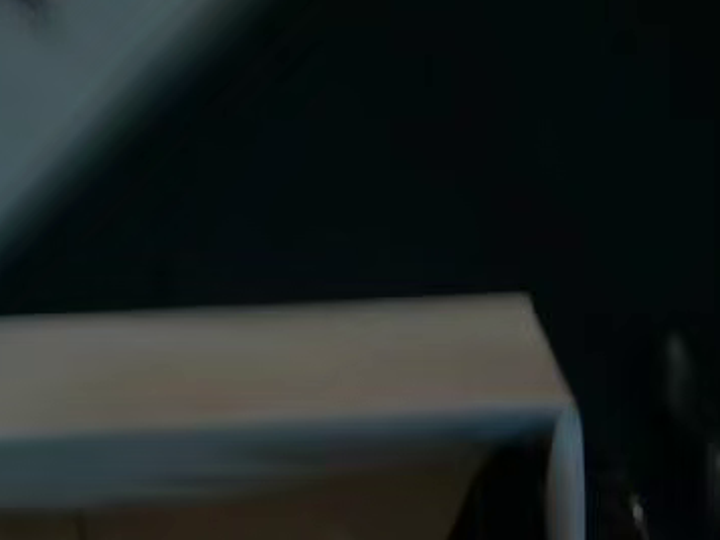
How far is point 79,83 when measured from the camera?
35.47 inches

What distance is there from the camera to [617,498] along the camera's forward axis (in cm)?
8.2

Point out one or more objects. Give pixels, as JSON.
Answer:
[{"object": "light wooden panel", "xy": [174, 387]}]

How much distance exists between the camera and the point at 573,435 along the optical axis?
8.4 cm

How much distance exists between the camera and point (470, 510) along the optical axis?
8.2 centimetres
